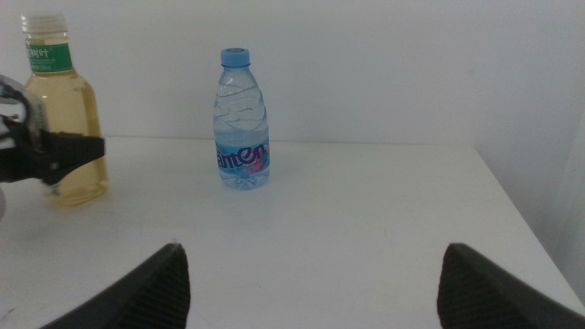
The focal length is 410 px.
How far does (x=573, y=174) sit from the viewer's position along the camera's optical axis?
2.012 feet

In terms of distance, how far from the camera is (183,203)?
489 millimetres

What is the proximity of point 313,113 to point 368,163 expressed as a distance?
0.377ft

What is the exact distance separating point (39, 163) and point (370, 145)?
440 mm

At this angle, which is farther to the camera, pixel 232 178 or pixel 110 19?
pixel 110 19

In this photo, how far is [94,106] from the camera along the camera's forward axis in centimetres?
47.0

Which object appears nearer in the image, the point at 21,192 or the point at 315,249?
the point at 315,249

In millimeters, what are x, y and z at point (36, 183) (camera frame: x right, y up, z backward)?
(-321, -21, -533)

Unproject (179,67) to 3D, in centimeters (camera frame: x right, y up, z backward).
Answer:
(-15.8, 14.7, -61.1)

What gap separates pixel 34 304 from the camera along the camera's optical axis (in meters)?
0.344

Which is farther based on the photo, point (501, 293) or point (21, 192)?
point (21, 192)

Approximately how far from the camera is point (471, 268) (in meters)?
0.099

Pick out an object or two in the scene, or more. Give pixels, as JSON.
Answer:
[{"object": "water bottle", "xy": [243, 128]}]

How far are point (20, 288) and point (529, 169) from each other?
675mm

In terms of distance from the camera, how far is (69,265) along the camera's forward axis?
1.276 ft

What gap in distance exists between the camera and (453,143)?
631 mm

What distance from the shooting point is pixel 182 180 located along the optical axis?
21.23 inches

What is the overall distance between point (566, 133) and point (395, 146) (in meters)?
0.245
